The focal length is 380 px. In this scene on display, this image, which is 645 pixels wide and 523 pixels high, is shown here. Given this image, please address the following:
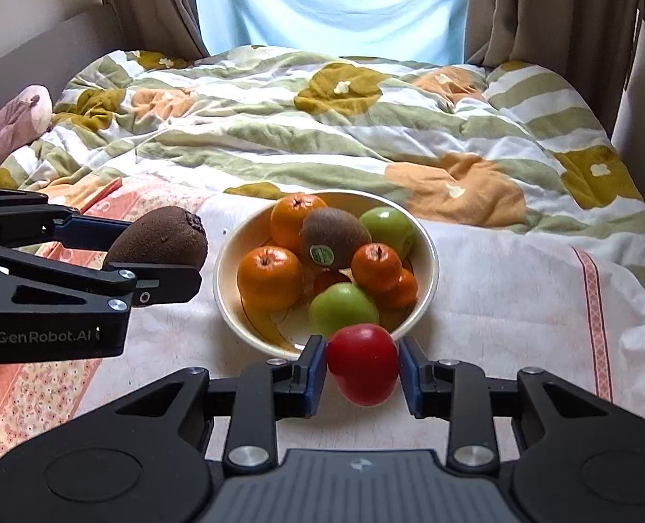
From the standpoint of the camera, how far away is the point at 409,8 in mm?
1219

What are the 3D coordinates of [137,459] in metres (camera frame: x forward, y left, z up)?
(0.053, 0.032, -0.033)

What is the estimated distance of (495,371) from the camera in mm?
284

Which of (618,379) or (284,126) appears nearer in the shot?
(618,379)

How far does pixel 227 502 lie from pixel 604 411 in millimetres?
74

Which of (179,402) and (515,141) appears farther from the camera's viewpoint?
(515,141)

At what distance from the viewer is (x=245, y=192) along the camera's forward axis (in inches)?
30.66

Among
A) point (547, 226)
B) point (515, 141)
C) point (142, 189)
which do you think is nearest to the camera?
point (142, 189)

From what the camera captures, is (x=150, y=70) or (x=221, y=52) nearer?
(x=150, y=70)

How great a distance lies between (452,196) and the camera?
691mm

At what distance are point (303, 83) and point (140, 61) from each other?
78.2 centimetres

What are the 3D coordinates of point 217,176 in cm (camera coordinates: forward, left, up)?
(84.0, 24.1, 19.1)

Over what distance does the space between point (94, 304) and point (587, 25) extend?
1.44 metres

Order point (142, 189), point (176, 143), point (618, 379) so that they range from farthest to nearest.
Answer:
point (176, 143) > point (142, 189) > point (618, 379)

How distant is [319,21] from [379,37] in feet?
0.84

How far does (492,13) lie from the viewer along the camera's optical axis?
943 millimetres

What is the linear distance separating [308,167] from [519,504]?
30.76 inches

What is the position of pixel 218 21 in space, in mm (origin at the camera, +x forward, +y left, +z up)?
(1451, 500, 1082)

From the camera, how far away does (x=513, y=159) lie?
0.72m

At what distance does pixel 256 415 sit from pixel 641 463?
0.242 ft

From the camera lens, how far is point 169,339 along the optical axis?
0.34 m

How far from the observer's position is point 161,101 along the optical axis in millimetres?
1062

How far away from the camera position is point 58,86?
1094 millimetres
